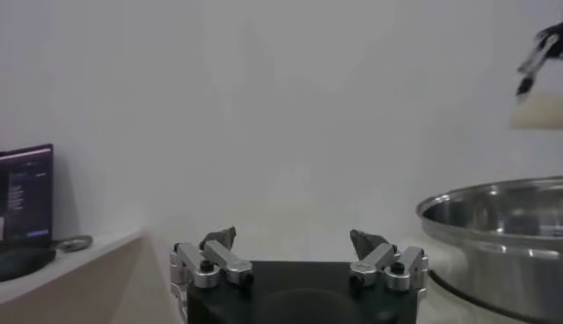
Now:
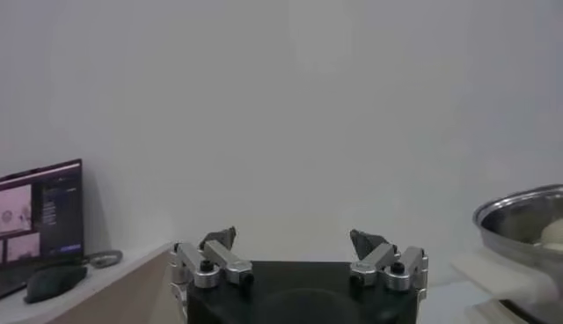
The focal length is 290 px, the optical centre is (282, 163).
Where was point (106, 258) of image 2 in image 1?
[76, 242]
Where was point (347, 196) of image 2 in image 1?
[315, 190]
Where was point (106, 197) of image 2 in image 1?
[78, 183]
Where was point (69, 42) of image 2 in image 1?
[44, 24]
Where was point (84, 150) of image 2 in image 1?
[55, 135]
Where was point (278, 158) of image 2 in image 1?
[251, 152]
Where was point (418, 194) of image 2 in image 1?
[380, 190]
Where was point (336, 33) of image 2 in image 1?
[311, 35]
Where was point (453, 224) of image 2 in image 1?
[410, 219]
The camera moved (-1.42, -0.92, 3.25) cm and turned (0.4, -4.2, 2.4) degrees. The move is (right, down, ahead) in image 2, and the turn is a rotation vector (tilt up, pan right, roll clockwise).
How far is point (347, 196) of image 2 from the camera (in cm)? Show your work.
In image 1: (315, 190)
Lens distortion: small
With the camera's turn undone = (315, 190) rotated by (-0.4, 4.2, -2.4) degrees = (338, 190)
Disparity in x = 338 - 347 = -9 px, too small to triangulate
Estimated depth ≈ 65.5 cm
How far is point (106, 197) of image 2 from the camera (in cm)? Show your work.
In image 1: (78, 183)
Lens distortion: small
With the camera's turn undone = (78, 183) rotated by (-0.4, 4.2, -2.4) degrees = (109, 192)
Disparity in y = 192 - 197 = -5 px, too small to triangulate
Estimated depth ≈ 75.2 cm
